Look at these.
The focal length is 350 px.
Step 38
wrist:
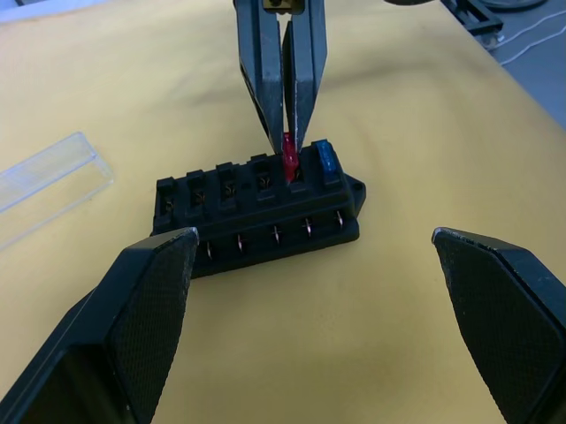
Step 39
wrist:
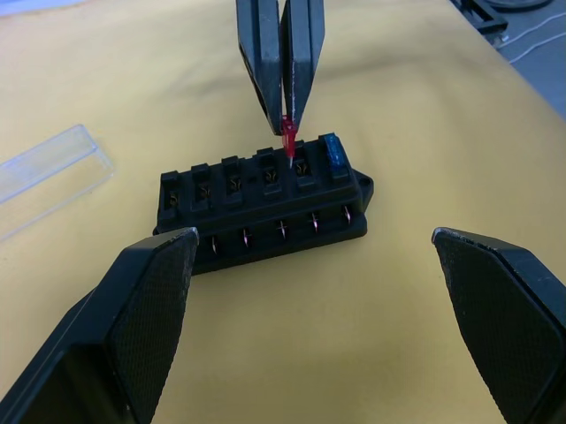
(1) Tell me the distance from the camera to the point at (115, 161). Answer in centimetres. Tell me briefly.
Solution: I'd estimate 22.1 cm.
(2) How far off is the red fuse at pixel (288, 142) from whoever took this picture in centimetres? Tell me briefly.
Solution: 14.9 cm from the camera.
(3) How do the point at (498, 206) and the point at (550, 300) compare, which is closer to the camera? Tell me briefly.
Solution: The point at (550, 300) sits closer.
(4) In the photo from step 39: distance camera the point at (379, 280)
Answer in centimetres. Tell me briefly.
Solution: That's 14.6 cm.
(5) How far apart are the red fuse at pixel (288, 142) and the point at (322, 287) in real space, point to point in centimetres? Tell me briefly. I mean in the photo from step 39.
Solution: My estimate is 6.4 cm.
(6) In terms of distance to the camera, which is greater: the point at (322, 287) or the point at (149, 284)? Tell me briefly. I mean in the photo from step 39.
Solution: The point at (322, 287) is further away.
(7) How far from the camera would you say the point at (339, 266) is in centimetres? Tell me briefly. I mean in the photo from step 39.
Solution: 15.4 cm, roughly.
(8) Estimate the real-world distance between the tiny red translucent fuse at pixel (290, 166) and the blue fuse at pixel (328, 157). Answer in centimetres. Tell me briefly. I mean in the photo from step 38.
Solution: ~1.7 cm
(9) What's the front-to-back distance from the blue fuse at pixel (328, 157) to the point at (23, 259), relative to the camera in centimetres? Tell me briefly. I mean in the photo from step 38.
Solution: Depth difference is 4.2 cm.
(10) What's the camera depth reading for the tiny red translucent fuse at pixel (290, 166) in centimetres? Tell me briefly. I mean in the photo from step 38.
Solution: 15.1 cm from the camera.
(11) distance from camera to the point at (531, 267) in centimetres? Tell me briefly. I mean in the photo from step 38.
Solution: That's 6.9 cm.
